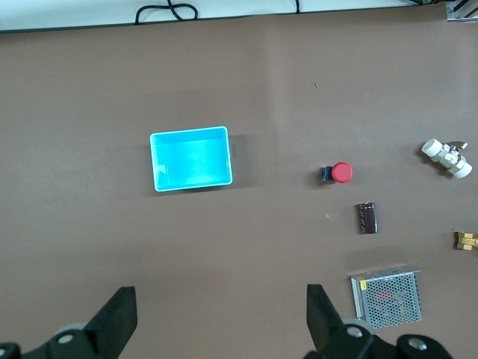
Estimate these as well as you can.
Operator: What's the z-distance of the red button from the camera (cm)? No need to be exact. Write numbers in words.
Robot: Fifty-three centimetres
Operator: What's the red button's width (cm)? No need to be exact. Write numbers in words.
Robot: Four centimetres
